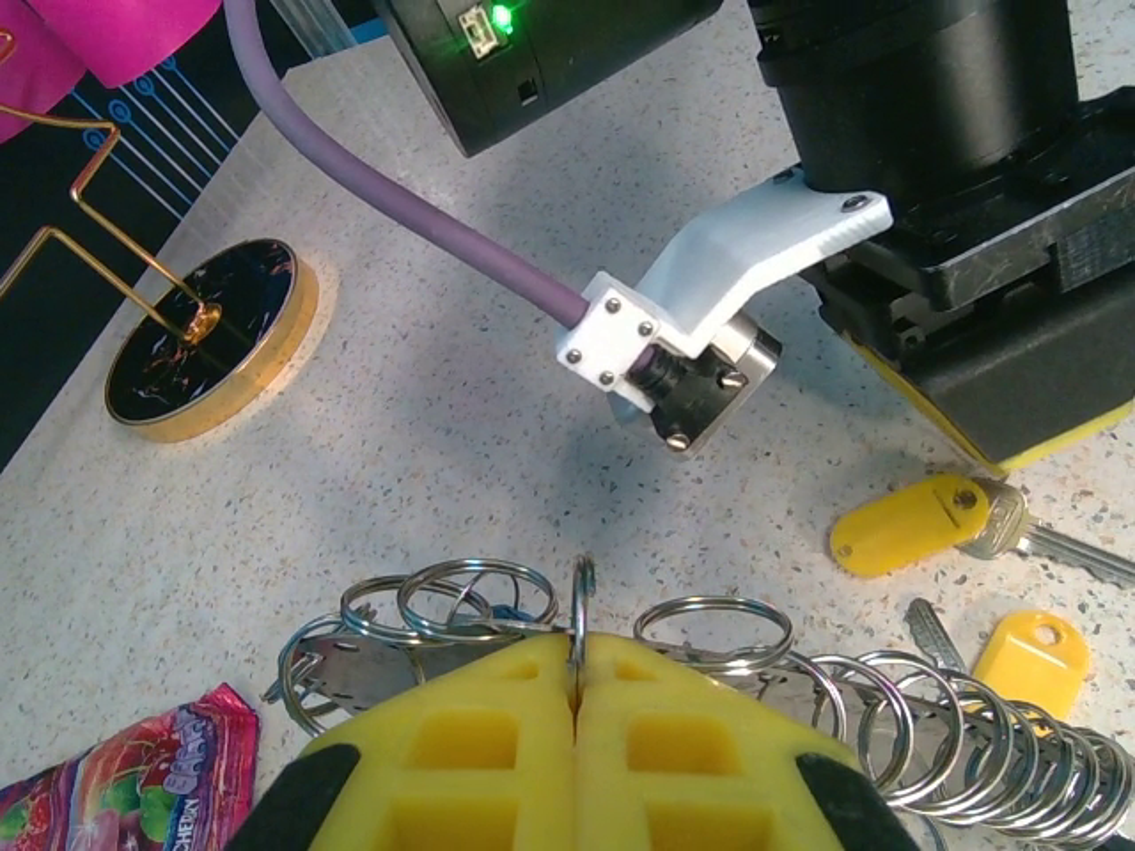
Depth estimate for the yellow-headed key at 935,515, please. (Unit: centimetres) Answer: 21.1 centimetres.
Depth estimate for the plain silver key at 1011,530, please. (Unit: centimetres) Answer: 20.5 centimetres.
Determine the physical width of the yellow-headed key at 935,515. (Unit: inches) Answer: 0.9 inches.
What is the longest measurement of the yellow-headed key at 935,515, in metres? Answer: 0.048 metres.
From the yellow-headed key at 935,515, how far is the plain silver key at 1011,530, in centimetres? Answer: 2.1 centimetres.
